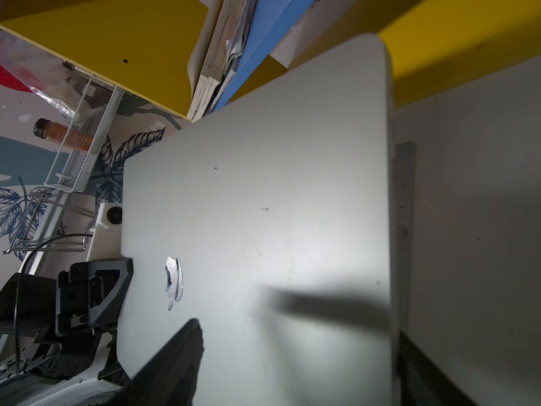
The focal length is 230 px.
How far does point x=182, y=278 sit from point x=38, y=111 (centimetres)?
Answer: 74.6
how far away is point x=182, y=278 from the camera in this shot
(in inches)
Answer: 6.5
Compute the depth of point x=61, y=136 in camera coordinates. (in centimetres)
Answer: 56.7
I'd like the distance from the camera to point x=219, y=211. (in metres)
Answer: 0.132
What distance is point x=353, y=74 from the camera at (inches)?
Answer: 3.1
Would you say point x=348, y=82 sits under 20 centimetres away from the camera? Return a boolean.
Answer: True
